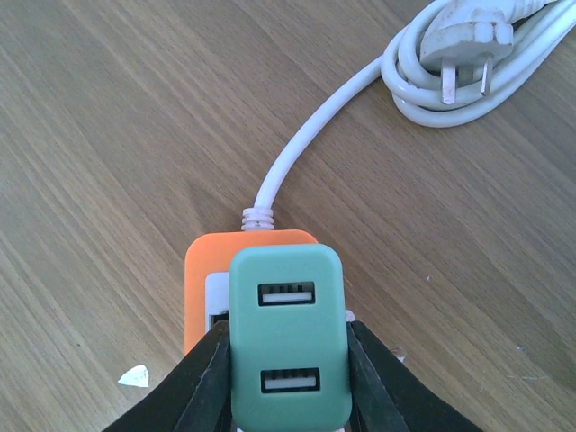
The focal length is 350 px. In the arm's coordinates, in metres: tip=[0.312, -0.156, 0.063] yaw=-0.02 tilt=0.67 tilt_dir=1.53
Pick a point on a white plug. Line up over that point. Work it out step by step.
White plug: pixel (469, 36)
Where the gripper would land: (289, 346)
Gap right in the picture ≈ 0.070 m
Gap up in the picture ≈ 0.107 m
Picture right, in the arm's axes = (cos(yaw), sin(yaw)) = (cos(-0.02), sin(-0.02)) = (1.000, -0.020)
Picture up, in the arm's axes = (-sin(yaw), cos(yaw)) = (0.020, 1.000)
Move = gap right × picture right + gap up × picture up = 0.070 × (1.000, -0.020) + 0.107 × (0.020, 1.000) = (0.072, 0.106) m
Target = tip + move = (0.312, -0.156) + (0.072, 0.106) = (0.384, -0.050) m
Distance to move = √(0.072² + 0.106²) = 0.128 m
Lined up before the move (within 0.02 m)? 0.128 ≥ 0.02, so no
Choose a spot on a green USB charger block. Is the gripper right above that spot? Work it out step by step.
Green USB charger block: pixel (289, 339)
Where the gripper would land: (289, 346)
Gap right in the picture ≈ 0.000 m
Gap up in the picture ≈ 0.003 m
Picture right, in the arm's axes = (cos(yaw), sin(yaw)) = (cos(-0.02), sin(-0.02)) = (1.000, -0.020)
Picture up, in the arm's axes = (-sin(yaw), cos(yaw)) = (0.020, 1.000)
Move = gap right × picture right + gap up × picture up = 0.000 × (1.000, -0.020) + 0.003 × (0.020, 1.000) = (0.000, 0.003) m
Target = tip + move = (0.312, -0.156) + (0.000, 0.003) = (0.312, -0.153) m
Distance to move = √(0.000² + 0.003²) = 0.003 m
Lined up (within 0.02 m)? 0.003 < 0.02, so yes
